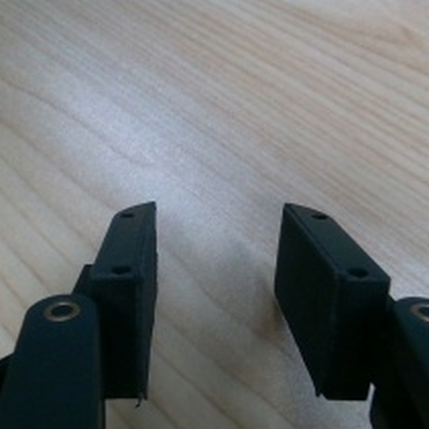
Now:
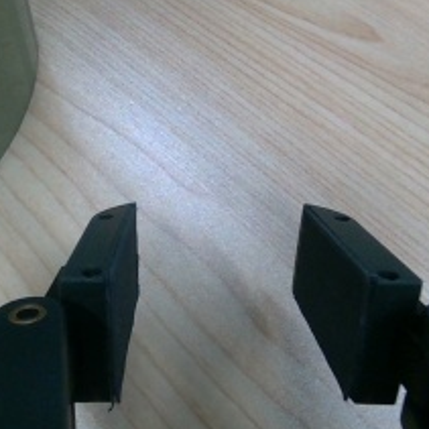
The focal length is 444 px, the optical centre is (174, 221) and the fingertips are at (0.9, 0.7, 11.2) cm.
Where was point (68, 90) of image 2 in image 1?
out of view
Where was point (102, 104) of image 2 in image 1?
[36, 78]
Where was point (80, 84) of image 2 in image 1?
[12, 59]
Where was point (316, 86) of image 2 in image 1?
[263, 45]
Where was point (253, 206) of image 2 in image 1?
[201, 173]
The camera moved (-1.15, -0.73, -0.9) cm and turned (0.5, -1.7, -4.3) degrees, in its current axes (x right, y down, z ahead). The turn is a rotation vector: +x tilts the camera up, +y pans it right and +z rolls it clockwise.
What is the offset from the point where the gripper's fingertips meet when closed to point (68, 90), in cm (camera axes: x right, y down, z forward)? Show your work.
In image 1: out of view, so can't triangulate
Depth by eye ≈ 15.4 cm
Right of the camera = (x − centre x) × depth ÷ focal length = (68 − 174) × 15.4 ÷ 444 = -3.7 cm
Down from the camera = (y − centre y) × depth ÷ focal length = (90 − 221) × 15.4 ÷ 444 = -4.5 cm
From the fingertips = (right, down, depth) − fingertips = (-3.7, -4.5, 15.4) − (0.9, 0.7, 11.2) = (-4.6, -5.2, 4.2) cm
If I closed now, would that point be between the fingertips? no
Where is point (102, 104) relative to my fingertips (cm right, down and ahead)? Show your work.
In image 1: (36, 78)
Lens distortion: small
Without the rotation = (36, 78) rotated by (-0.5, 1.7, 4.3) degrees = (61, 74)
Disparity in x = 61 − 102 = -41 px
Pixels from centre = 61 − 174 = -113 px
Depth = (focal length × move right − pixels from centre × move ahead) ÷ disparity = (444 × (-1.15) − (-113) × (-0.9)) ÷ (-41) = (-510.6 − 101.7) ÷ (-41) = -612.3 ÷ (-41) = 14.9 cm
Right of the camera = (x − centre x) × depth ÷ focal length = (102 − 174) × 14.9 ÷ 444 = -2.4 cm
Down from the camera = (y − centre y) × depth ÷ focal length = (104 − 221) × 14.9 ÷ 444 = -3.9 cm
From the fingertips = (right, down, depth) − fingertips = (-2.4, -3.9, 14.9) − (0.9, 0.7, 11.2) = (-3.3, -4.6, 3.7) cm
If I closed now, would that point be between the fingertips? no
